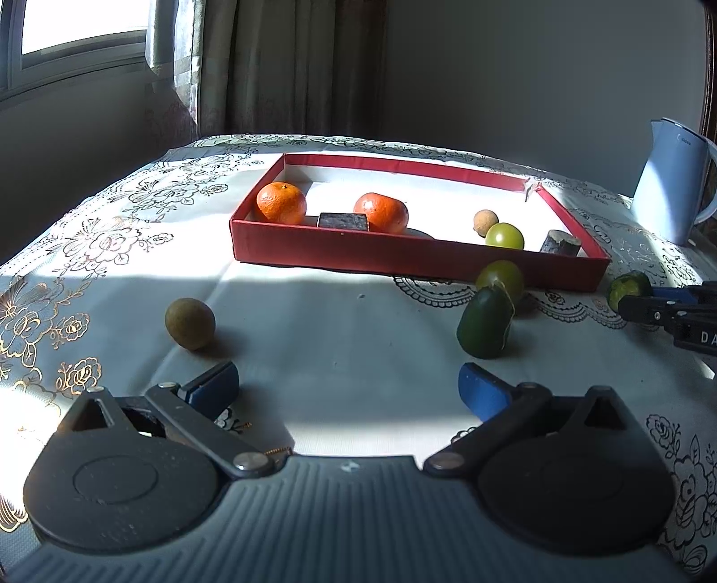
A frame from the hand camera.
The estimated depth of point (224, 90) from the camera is 24.4 inches.
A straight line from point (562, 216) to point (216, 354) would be 13.9 inches long.
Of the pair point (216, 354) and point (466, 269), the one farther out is point (466, 269).
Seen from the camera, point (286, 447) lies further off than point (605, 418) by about 2.3 inches.
